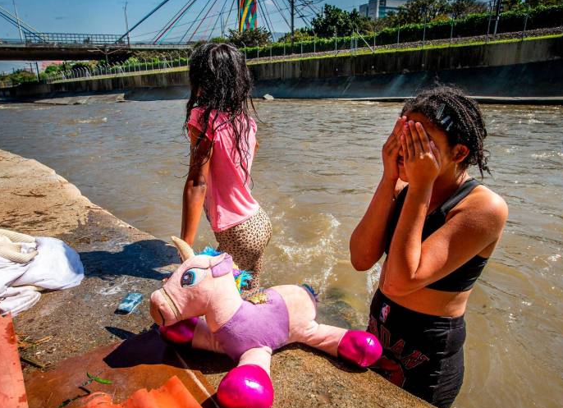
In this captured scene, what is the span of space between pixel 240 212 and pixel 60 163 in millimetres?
8171

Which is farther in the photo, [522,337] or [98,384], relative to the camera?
[522,337]

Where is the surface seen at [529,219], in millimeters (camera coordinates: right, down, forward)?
(3175, 200, 4860)

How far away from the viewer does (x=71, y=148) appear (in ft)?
36.4

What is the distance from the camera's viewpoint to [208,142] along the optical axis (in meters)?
2.22

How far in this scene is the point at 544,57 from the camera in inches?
741

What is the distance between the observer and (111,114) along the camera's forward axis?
22.6 meters

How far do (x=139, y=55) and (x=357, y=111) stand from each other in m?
49.6

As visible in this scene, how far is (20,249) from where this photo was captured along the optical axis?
264cm

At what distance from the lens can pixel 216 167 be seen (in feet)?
7.68

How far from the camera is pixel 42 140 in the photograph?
12852 millimetres

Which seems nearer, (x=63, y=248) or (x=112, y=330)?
(x=112, y=330)

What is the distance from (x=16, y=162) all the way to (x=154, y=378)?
253 inches

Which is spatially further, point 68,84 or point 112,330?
point 68,84

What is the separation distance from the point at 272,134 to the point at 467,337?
10.5 m

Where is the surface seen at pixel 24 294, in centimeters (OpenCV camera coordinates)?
(-159, 56, 242)

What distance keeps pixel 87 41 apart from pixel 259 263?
6078 centimetres

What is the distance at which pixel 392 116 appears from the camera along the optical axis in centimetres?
1554

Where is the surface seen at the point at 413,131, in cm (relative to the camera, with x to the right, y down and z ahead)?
(49, -27, 141)

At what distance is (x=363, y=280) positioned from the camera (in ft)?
12.1

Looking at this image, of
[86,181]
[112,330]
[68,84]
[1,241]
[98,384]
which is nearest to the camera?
[98,384]

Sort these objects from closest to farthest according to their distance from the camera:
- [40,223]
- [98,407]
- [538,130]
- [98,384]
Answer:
[98,407] → [98,384] → [40,223] → [538,130]

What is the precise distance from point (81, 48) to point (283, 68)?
113 feet
